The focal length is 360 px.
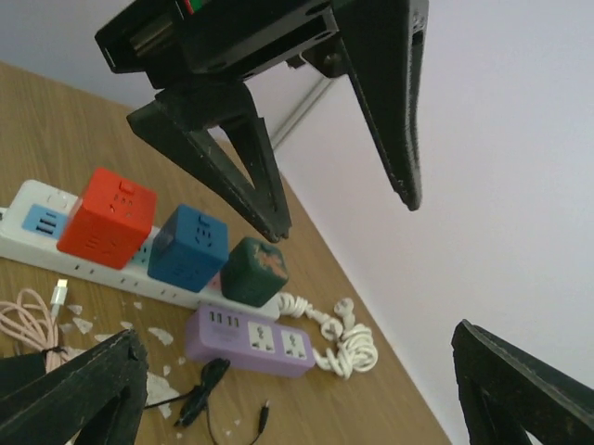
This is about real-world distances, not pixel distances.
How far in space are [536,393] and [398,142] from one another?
3.07 inches

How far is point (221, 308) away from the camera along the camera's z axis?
409 millimetres

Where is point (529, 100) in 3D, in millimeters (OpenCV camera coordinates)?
(368, -197, 572)

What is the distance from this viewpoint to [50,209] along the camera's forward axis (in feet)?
1.101

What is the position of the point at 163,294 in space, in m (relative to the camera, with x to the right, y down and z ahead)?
(-0.141, 0.074, 0.379)

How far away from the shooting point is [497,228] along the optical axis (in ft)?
1.930

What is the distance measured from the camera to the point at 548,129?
1.816 ft

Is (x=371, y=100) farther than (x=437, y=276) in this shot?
No

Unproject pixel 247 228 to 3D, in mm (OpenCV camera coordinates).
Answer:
(-84, 7, 599)

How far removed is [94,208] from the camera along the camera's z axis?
294mm

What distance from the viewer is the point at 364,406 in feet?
1.624

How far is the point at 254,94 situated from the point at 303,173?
208mm

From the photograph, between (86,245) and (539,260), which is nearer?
(86,245)

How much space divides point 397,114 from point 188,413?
311mm

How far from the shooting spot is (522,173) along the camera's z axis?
0.571 m

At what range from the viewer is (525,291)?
0.556 m

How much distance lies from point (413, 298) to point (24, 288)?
22.70 inches

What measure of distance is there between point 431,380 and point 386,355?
3.64 inches

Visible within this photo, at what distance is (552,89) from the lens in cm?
55.4

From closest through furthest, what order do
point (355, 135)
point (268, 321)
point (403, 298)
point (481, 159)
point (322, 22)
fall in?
point (322, 22)
point (268, 321)
point (481, 159)
point (403, 298)
point (355, 135)

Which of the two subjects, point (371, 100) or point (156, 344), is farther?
point (156, 344)

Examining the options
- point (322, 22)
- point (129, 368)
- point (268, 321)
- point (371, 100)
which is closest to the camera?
point (129, 368)

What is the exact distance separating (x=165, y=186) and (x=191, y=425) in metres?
0.328
